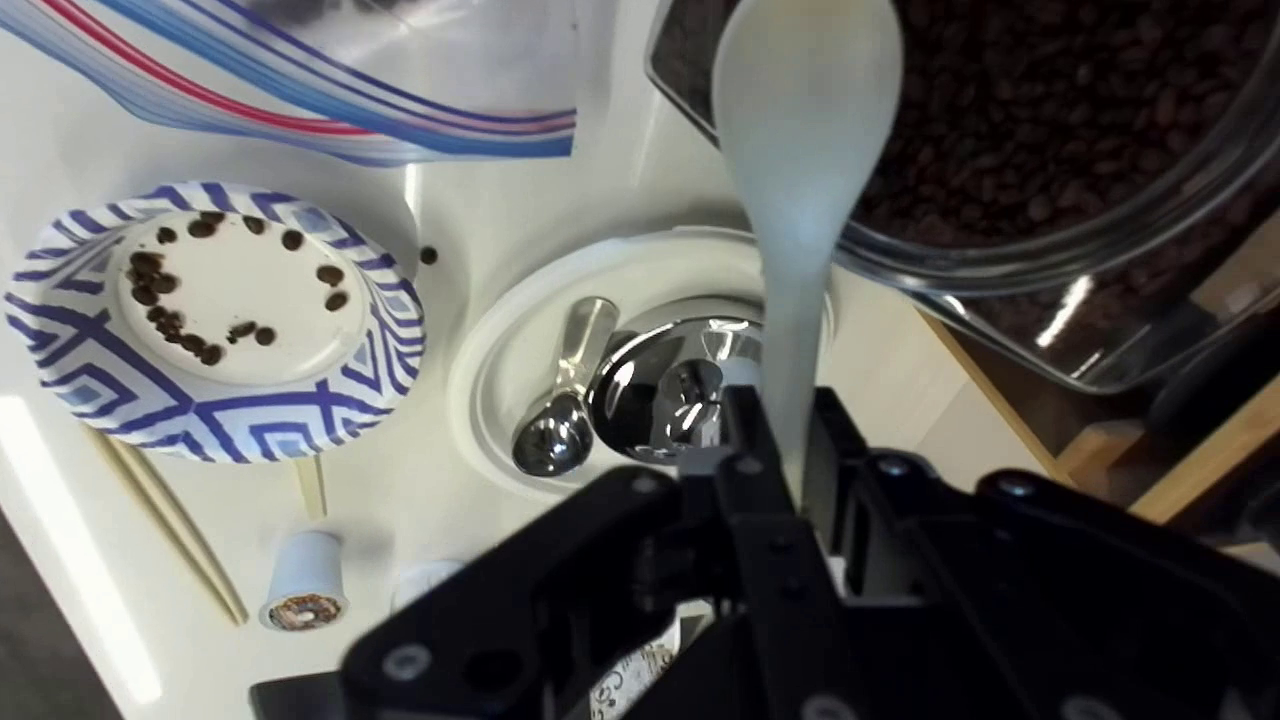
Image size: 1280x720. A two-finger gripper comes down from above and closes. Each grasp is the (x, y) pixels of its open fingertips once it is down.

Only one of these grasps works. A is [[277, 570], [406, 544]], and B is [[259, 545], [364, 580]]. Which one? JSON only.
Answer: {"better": "B", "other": "finger_hits_object"}

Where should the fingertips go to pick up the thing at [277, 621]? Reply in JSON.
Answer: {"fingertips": [[241, 574], [365, 565]]}

